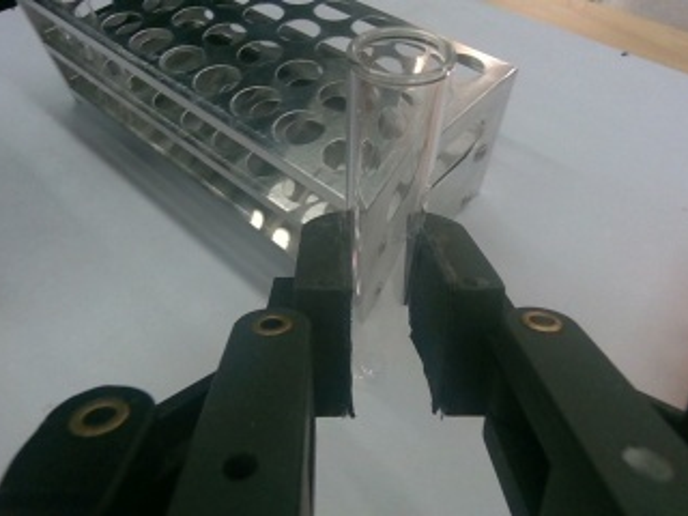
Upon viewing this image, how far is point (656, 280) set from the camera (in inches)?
8.39

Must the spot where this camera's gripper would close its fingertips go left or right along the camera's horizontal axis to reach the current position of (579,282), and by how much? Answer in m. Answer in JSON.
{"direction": "right", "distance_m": 0.099}

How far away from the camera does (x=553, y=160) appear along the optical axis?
261mm

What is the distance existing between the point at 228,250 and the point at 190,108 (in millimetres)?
72

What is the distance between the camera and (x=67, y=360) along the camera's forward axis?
0.20 meters

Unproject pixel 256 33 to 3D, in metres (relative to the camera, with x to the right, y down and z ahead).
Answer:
(-0.038, -0.099, 0.205)

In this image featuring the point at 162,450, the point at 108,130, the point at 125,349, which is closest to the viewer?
the point at 162,450

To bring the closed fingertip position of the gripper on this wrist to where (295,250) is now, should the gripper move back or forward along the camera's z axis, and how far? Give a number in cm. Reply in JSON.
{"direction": "forward", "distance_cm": 9.6}

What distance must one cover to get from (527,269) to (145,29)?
0.21 m

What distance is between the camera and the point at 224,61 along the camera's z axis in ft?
0.63

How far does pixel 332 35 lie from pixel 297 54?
2.1 cm

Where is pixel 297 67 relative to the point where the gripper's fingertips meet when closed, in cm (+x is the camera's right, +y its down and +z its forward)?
(-2.8, -8.4, 7.8)

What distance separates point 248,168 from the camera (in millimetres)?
195

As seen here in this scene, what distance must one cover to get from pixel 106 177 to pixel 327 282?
0.23 metres

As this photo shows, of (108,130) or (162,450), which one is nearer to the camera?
(162,450)

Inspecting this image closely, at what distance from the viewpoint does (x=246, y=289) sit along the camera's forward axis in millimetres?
216

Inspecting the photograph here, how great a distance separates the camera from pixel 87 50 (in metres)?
0.24

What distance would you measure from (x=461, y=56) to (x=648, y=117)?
0.16 meters

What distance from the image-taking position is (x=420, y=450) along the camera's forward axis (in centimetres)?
17.3

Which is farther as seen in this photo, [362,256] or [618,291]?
[618,291]

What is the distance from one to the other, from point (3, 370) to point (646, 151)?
1.112 ft

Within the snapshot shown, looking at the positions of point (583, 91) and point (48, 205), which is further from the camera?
point (583, 91)

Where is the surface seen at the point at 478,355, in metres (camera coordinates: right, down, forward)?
(0.023, 0.017, 0.079)

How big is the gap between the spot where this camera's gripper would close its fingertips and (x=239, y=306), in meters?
0.11

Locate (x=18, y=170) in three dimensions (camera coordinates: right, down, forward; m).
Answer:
(-0.185, -0.049, 0.264)

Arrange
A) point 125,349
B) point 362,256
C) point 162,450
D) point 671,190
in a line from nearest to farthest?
1. point 162,450
2. point 362,256
3. point 125,349
4. point 671,190

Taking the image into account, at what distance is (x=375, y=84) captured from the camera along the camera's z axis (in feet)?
0.23
